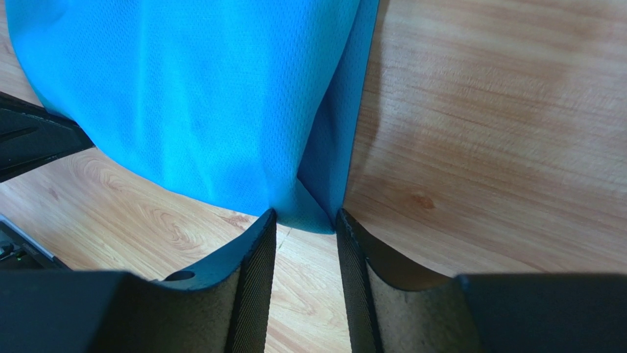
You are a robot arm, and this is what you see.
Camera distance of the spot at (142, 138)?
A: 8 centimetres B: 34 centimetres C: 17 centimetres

C

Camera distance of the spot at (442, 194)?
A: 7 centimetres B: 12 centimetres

B

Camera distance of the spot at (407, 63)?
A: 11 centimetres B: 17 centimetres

A

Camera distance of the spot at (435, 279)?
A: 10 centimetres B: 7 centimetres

B

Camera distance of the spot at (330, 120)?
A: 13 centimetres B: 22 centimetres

A

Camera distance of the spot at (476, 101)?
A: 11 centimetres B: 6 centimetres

A

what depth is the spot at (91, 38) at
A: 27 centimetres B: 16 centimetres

B

